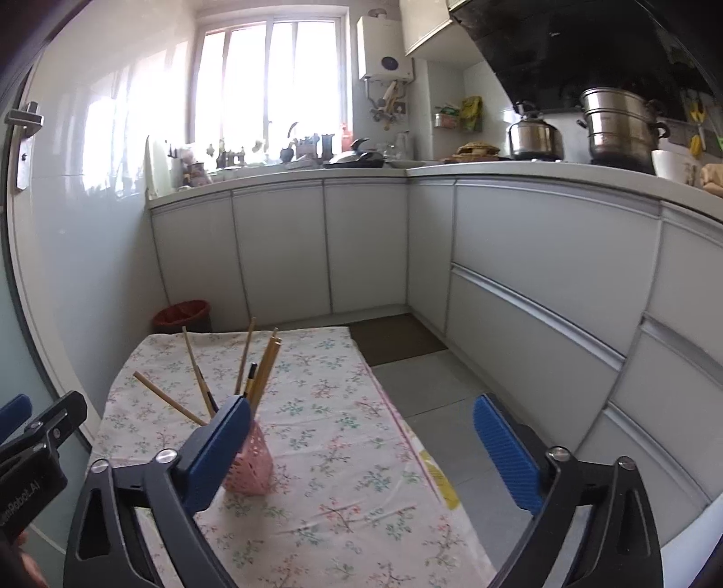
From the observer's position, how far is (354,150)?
1263mm

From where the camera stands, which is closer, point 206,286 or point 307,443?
point 307,443

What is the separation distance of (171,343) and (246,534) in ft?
1.862

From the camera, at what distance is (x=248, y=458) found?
11.33 inches

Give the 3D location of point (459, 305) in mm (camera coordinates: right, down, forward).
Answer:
(361, -47, 1001)

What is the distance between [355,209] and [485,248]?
2.057 ft

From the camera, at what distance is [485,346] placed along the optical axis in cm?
88.6

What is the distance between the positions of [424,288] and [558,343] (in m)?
0.737

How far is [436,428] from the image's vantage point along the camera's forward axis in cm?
80.3

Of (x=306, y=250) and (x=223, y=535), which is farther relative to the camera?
(x=306, y=250)

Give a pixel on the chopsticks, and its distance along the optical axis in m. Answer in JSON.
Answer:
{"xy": [265, 368], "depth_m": 0.301}

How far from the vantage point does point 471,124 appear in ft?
4.025

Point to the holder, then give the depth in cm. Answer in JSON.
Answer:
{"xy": [253, 466], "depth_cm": 29.8}

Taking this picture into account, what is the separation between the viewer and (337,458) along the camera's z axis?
0.382 metres

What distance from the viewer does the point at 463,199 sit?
847 millimetres

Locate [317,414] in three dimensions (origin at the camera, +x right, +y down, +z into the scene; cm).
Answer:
(-8.2, 17.2, 47.0)

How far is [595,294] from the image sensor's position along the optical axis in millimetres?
448

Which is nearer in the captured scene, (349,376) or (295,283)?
(349,376)

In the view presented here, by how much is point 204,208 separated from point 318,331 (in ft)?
2.553
